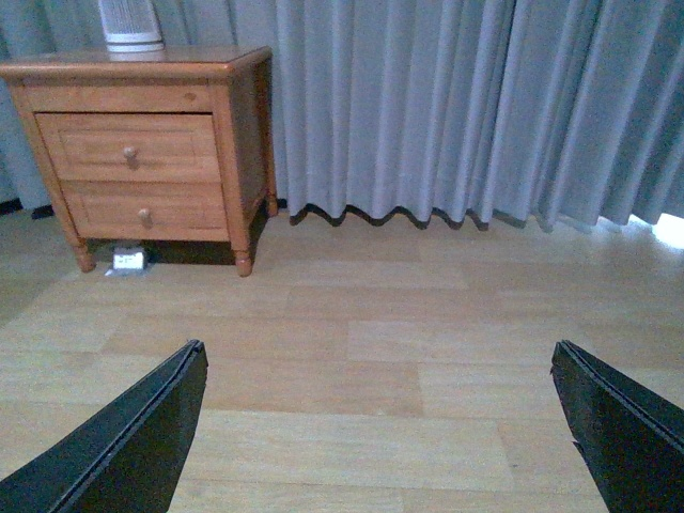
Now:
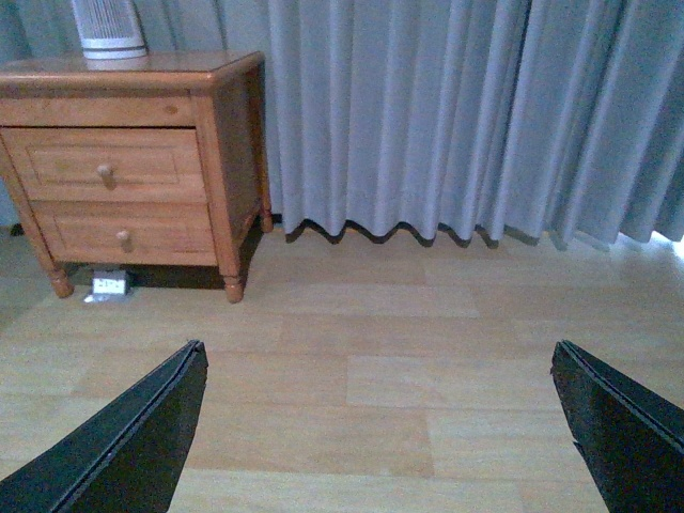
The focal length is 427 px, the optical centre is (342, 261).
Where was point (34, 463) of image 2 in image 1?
on the gripper
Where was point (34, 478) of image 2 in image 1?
on the gripper
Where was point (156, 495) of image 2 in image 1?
on the gripper
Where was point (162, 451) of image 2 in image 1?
on the gripper
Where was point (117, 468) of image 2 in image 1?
on the gripper
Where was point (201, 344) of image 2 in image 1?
on the gripper
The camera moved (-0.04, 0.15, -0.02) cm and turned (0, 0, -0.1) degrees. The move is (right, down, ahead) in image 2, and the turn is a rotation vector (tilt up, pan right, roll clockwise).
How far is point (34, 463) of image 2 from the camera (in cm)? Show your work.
Match in image 1: it moves with the camera, so can't triangulate
Depth by eye: about 6.4 cm
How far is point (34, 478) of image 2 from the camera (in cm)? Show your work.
Match in image 1: it moves with the camera, so can't triangulate
Depth by eye: about 6.1 cm
